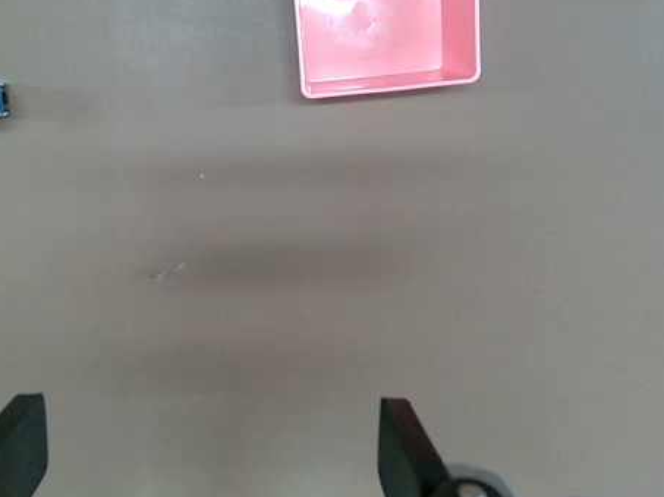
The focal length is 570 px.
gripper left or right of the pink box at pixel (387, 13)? Left
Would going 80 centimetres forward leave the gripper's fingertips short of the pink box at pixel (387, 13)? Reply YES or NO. NO
